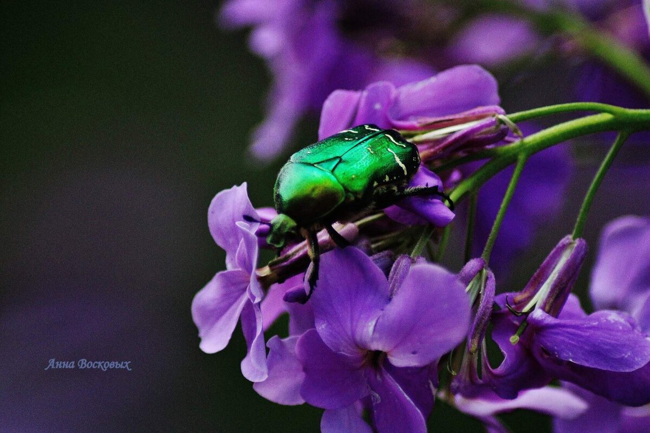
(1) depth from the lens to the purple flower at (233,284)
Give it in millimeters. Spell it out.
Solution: one hundred fifteen millimetres
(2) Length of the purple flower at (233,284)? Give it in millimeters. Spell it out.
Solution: twenty-one millimetres
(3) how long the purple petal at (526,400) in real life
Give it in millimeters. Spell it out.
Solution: sixteen millimetres
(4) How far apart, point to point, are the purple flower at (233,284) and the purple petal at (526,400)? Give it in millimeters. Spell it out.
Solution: forty millimetres
